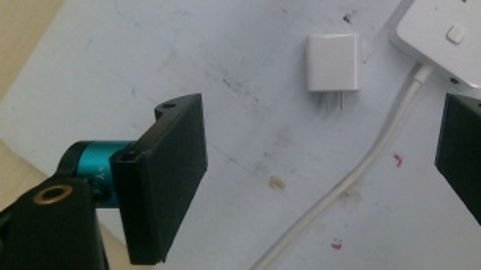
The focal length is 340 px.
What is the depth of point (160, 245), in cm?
7.7
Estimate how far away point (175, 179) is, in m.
0.087
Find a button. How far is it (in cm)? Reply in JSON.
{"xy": [454, 33], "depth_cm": 27.3}
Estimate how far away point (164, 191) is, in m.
0.080
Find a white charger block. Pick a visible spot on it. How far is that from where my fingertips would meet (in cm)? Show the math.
Where the fingertips would meet: at (321, 134), depth: about 11.4 cm
White charger block: at (335, 52), depth: about 29.3 cm
Forward = object depth - fingertip depth = 29.3 - 11.4 = 17.9 cm
Right of the fingertips: about 2.7 cm
Down from the fingertips: about -5.8 cm
Distance = sqrt(forward^2 + right^2 + down^2) = sqrt(17.9^2 + 2.7^2 + (-5.8)^2) = 19.0 cm
